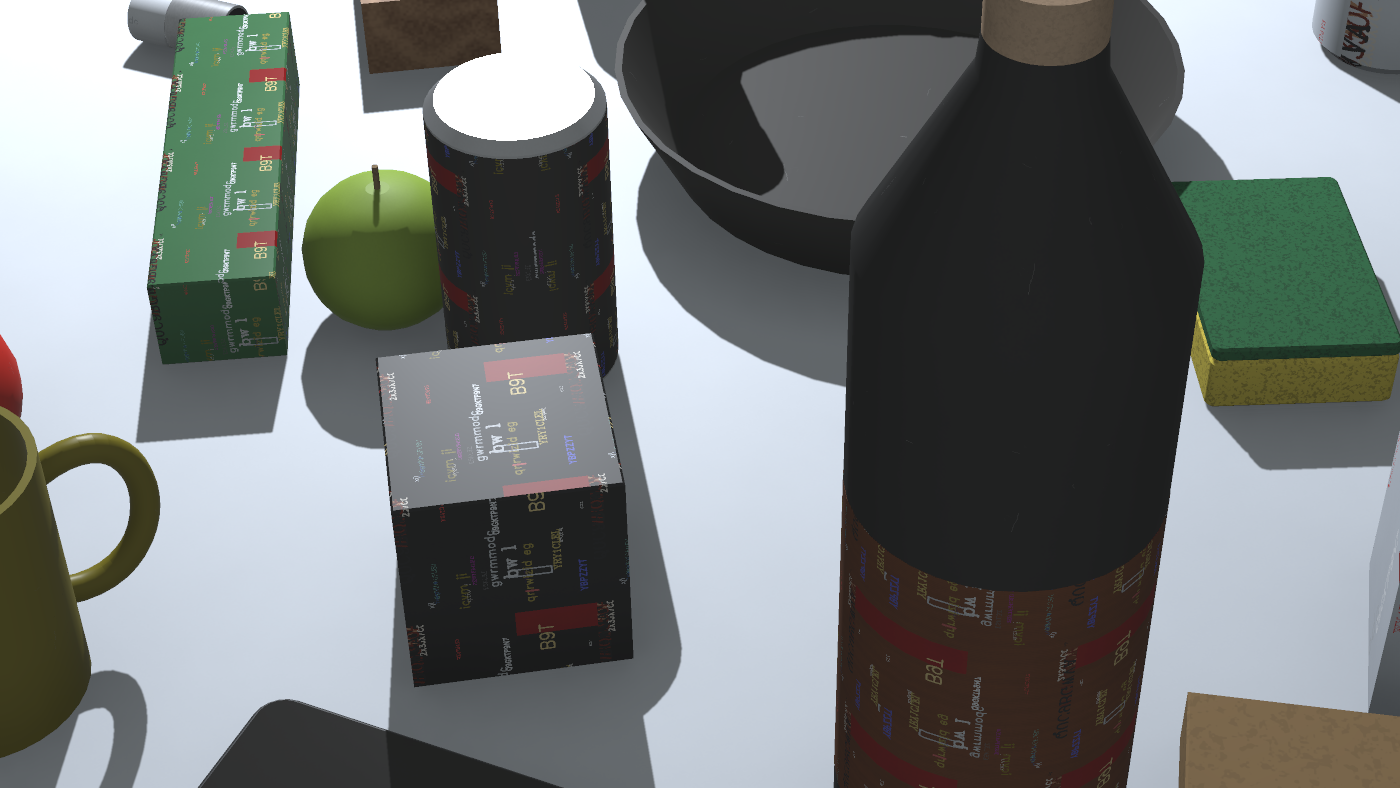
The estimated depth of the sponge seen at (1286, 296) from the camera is 91.5 cm.
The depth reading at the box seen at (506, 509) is 76.2 cm.
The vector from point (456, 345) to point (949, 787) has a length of 31.6 cm.
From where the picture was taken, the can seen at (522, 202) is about 85.1 cm away.
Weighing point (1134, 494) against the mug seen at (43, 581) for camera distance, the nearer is point (1134, 494).
